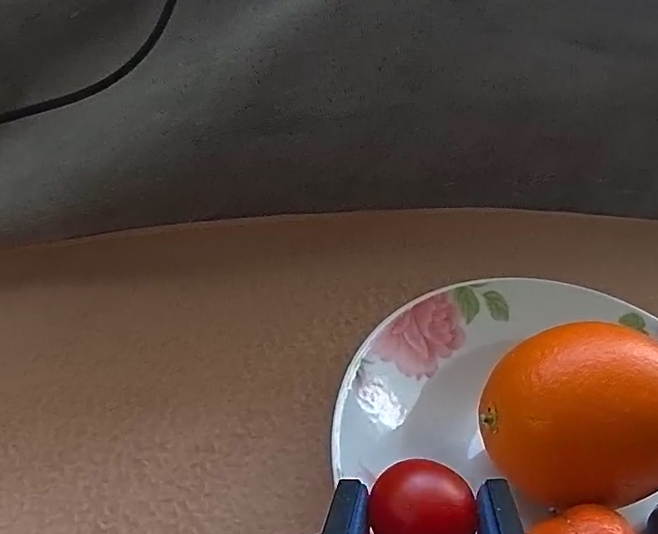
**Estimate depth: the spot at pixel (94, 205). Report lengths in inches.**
9 inches.

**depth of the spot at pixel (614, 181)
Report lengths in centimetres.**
30 centimetres.

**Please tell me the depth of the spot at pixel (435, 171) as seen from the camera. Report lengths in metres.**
0.27 metres.

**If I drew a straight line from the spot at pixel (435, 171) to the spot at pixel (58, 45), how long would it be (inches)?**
7 inches.

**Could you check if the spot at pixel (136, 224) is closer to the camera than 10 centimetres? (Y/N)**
N.

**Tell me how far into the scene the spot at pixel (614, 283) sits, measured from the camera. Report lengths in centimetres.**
27 centimetres.

